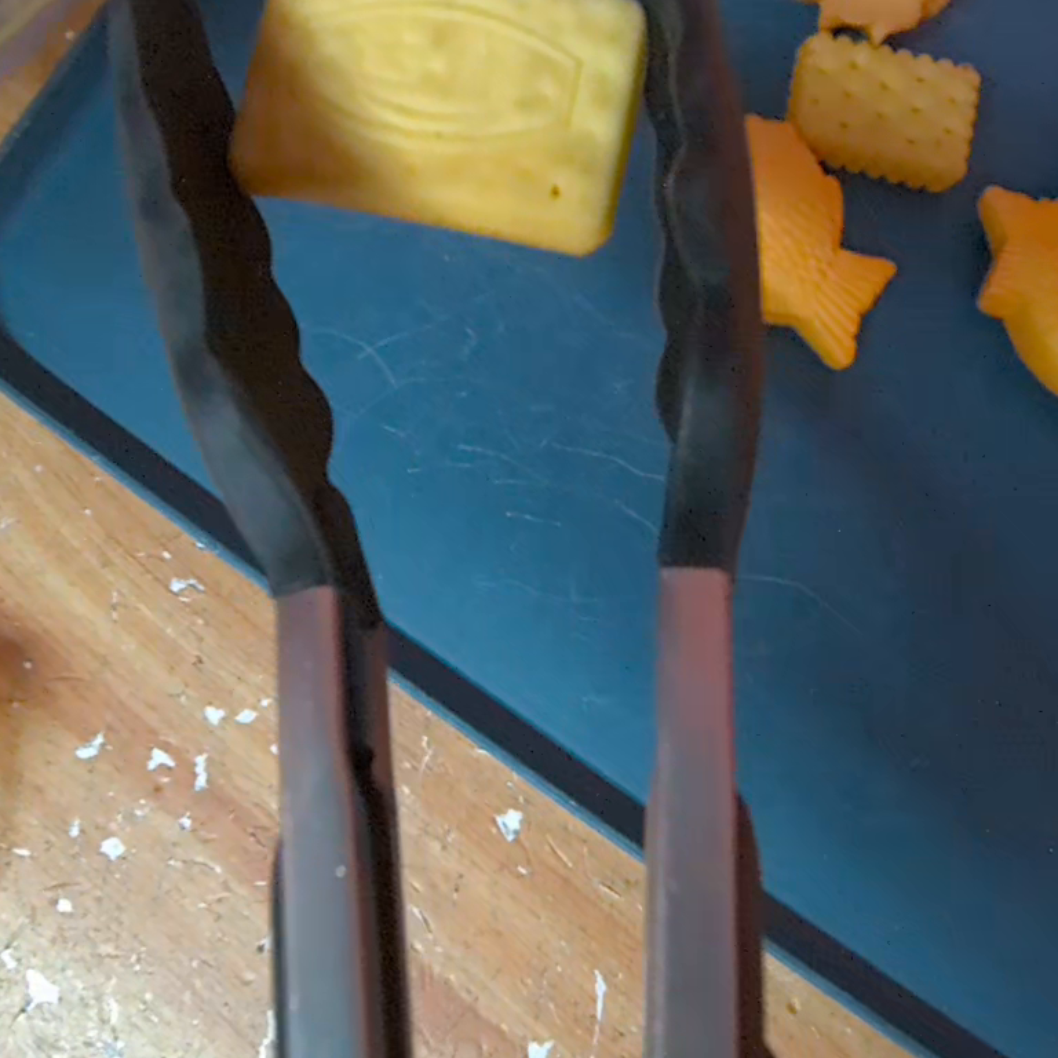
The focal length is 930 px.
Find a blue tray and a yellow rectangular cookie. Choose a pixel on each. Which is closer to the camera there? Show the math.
Blue tray: pixel (1017, 598), depth ≈ 23.6 cm
Yellow rectangular cookie: pixel (438, 98), depth ≈ 11.5 cm
Depths: 11.5 < 23.6
Closer: yellow rectangular cookie
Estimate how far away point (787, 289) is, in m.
0.235
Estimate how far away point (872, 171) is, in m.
0.252
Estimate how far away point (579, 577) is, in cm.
23.8
